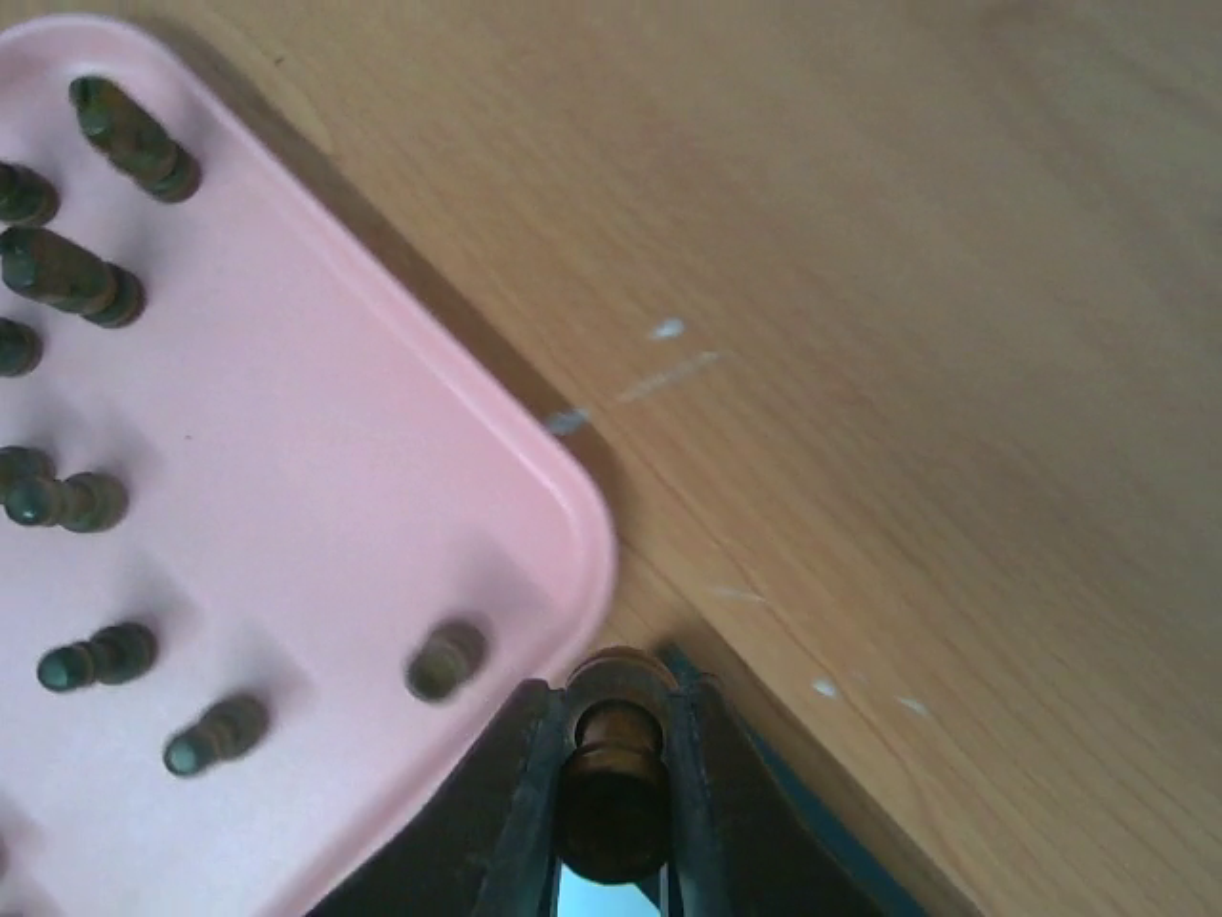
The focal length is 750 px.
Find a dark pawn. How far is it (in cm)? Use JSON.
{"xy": [117, 125], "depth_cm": 17.2}
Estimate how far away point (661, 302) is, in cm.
20.9
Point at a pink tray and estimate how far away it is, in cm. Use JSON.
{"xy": [340, 486], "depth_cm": 19.9}
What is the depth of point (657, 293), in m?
0.209
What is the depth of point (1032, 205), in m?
0.215
